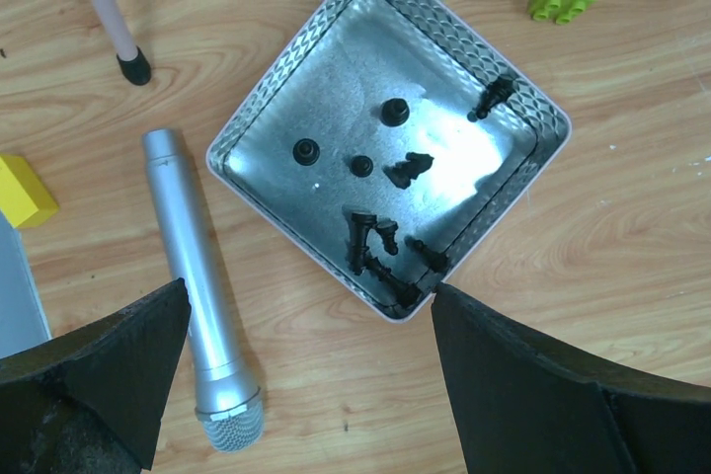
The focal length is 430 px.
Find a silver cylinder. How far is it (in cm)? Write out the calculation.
Position in the image: (228, 402)
Edge pixels: (172, 130), (237, 449)
Span in the image = sqrt((237 - 172)**2 + (449 - 130)**2) = 326 px
True span ~ 23.0 cm
Distance from the camera = focal length * true span / span in the image = 430 * 23.0 / 326 = 30.3 cm
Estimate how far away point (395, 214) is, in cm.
31.8
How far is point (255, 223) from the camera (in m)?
0.326
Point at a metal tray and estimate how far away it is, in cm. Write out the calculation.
Position in the image: (377, 49)
Edge pixels: (298, 244), (477, 34)
Span in the image = sqrt((477 - 298)**2 + (244 - 34)**2) = 276 px
True span ~ 18.2 cm
Distance from the camera = focal length * true span / span in the image = 430 * 18.2 / 276 = 28.4 cm
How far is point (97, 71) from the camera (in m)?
0.320
